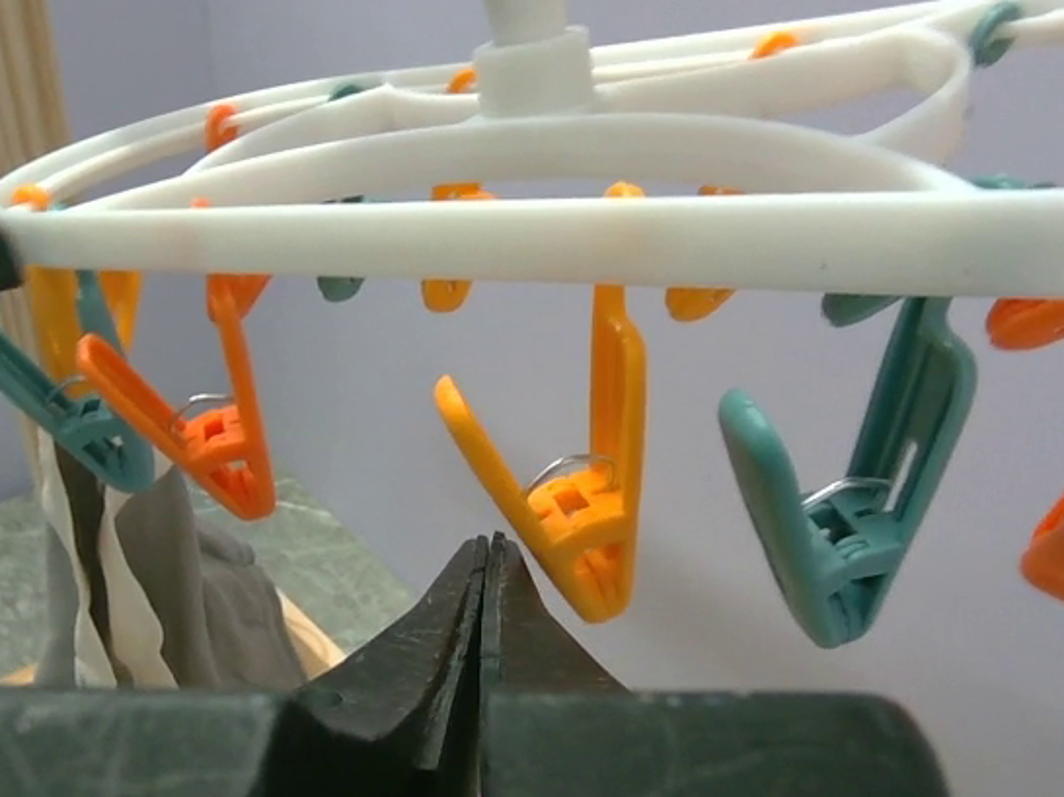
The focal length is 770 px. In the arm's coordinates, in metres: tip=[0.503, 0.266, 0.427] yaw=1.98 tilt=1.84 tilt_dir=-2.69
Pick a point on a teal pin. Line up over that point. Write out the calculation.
Teal pin: at (63, 410)
Where the gripper would land: (488, 558)
Error right in the image ≈ -0.105 m
Error up in the image ≈ 0.047 m
Image right, in the arm's axes = (cos(yaw), sin(yaw)) = (cos(1.98), sin(1.98)) = (-0.398, 0.917)
Image up, in the arm's axes = (-sin(yaw), cos(yaw)) = (-0.917, -0.398)
Move = error right × image right + error up × image up = -0.105 × (-0.398, 0.917) + 0.047 × (-0.917, -0.398) = (-0.001, -0.115) m
New position = tip + move = (0.503, 0.266) + (-0.001, -0.115) = (0.502, 0.151) m
Length of the move = √((-0.001)² + (-0.115)²) = 0.115 m
Lined up before the move (within 0.02 m)? 0.115 ≥ 0.02, so no
